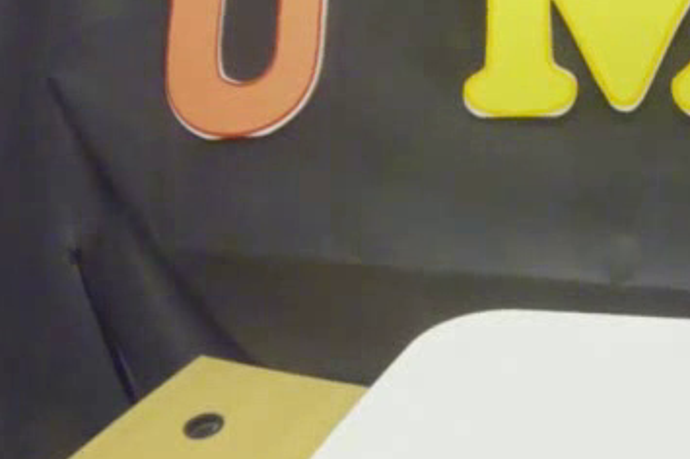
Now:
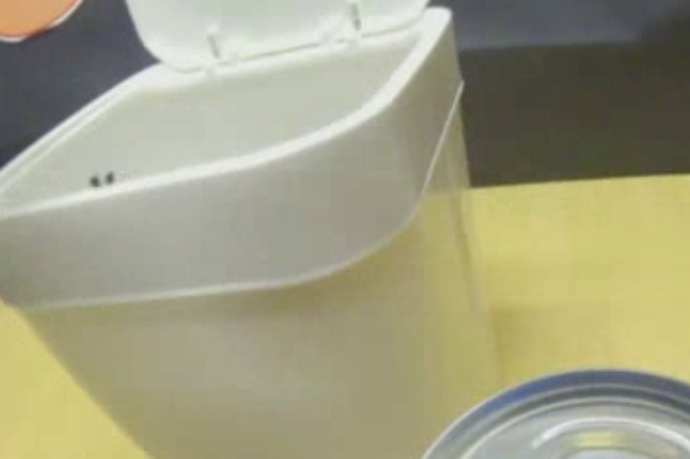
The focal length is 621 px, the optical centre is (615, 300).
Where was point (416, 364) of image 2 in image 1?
out of view
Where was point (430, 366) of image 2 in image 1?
out of view
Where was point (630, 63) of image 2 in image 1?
out of view
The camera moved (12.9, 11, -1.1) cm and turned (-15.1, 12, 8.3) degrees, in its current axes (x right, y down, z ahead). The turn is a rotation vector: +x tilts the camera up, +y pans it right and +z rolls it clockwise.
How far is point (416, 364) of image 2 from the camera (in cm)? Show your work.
In image 1: out of view, so can't triangulate
Estimated depth ≈ 23.2 cm
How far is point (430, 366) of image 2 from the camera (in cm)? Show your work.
In image 1: out of view, so can't triangulate
Estimated depth ≈ 24.0 cm
